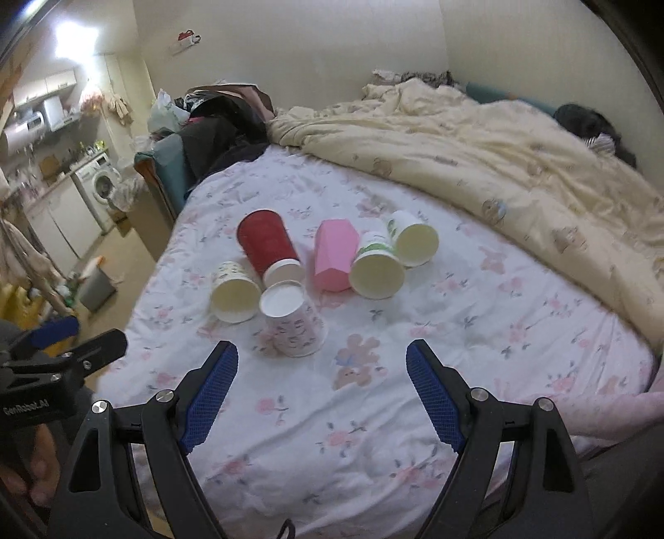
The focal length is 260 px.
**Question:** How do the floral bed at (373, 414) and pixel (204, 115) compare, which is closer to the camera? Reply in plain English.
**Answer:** I'd say the floral bed at (373, 414).

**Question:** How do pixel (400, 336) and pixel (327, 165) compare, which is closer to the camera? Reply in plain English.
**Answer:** I'd say pixel (400, 336).

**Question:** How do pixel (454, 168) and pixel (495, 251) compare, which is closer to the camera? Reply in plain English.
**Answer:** I'd say pixel (495, 251).

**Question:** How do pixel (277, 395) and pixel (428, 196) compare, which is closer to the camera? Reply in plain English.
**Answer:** I'd say pixel (277, 395).

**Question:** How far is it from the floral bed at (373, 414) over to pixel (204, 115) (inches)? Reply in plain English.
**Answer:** Estimated: 53.3 inches.

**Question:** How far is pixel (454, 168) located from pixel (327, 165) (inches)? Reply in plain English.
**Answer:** ~14.7 inches

